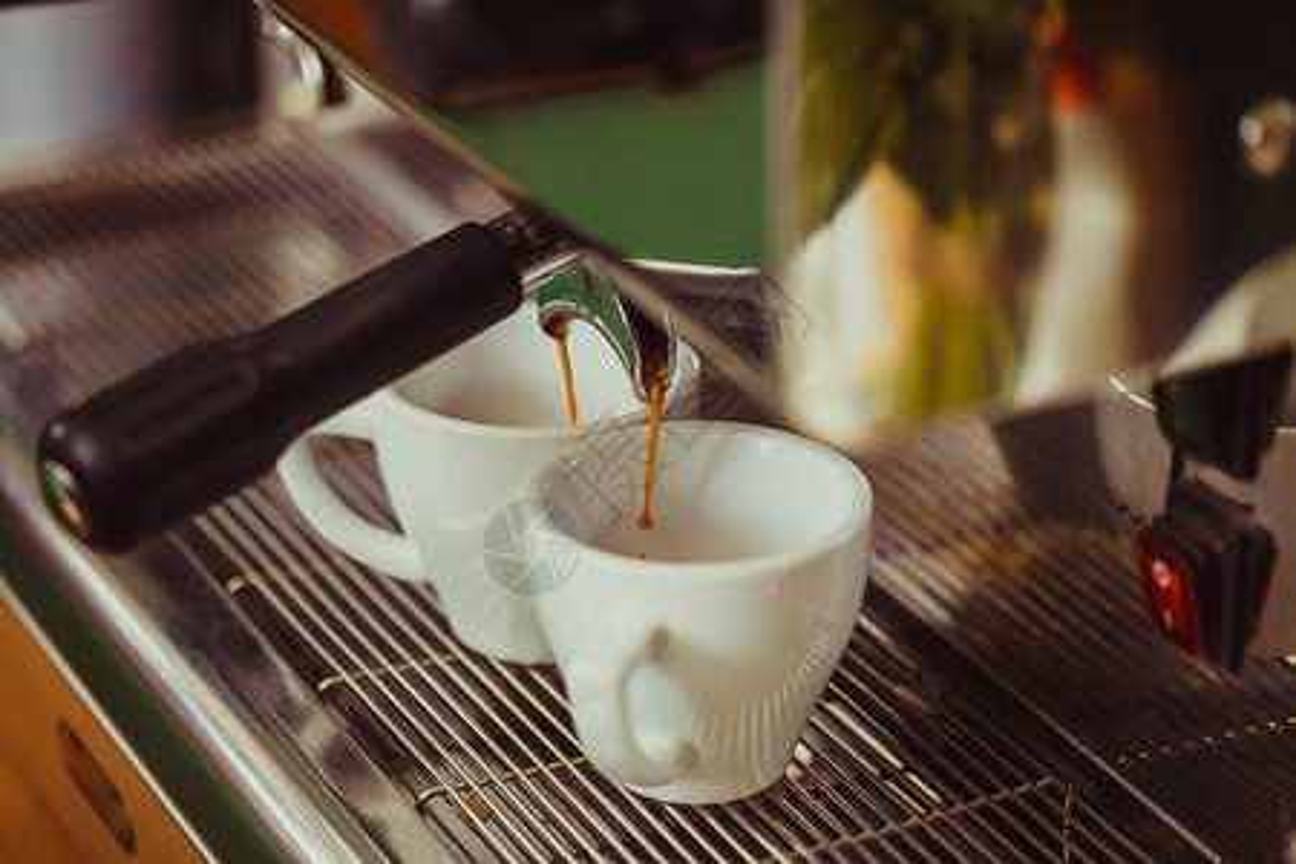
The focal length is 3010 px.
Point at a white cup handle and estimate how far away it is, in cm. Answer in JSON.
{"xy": [338, 511], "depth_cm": 80.5}
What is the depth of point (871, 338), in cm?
51.0
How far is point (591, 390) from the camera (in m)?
0.797
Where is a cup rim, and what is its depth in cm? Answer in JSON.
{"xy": [738, 563], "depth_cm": 68.3}
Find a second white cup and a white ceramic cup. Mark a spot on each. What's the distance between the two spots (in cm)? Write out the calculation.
Second white cup: pixel (698, 600), depth: about 68.6 cm
White ceramic cup: pixel (473, 468), depth: about 75.4 cm
Offset across the image: about 6.2 cm
Depth offset = 75.4 - 68.6 = 6.8 cm
Straight-line distance = sqrt(offset across the image^2 + depth offset^2) = sqrt(6.2^2 + 6.8^2) = 9.2 cm
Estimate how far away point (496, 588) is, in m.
0.767
